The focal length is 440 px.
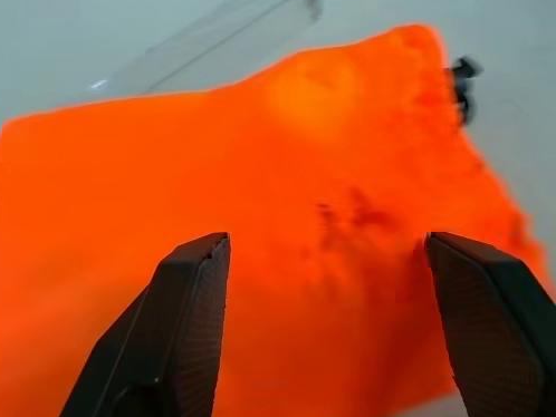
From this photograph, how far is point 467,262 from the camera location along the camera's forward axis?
0.078 m

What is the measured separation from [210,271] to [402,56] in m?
0.103

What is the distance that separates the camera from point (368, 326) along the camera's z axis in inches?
3.78

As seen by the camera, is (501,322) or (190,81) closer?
(501,322)

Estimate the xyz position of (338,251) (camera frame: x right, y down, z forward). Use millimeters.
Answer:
(14, 10, 103)

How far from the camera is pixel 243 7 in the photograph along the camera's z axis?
236mm

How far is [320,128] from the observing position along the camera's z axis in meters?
0.125

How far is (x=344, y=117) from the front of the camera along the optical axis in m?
0.127

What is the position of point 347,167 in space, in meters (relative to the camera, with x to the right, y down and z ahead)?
(0.018, -0.010, 0.115)

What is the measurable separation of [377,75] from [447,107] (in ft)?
0.081

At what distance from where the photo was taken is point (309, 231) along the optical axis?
107 mm

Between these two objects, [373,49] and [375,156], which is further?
[373,49]

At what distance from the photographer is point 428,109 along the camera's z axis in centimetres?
12.6

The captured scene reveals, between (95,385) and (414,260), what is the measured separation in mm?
71

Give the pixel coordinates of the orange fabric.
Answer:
[298,168]

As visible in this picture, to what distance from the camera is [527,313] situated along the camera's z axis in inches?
2.50

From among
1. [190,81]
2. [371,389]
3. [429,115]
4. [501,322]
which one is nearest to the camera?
[501,322]
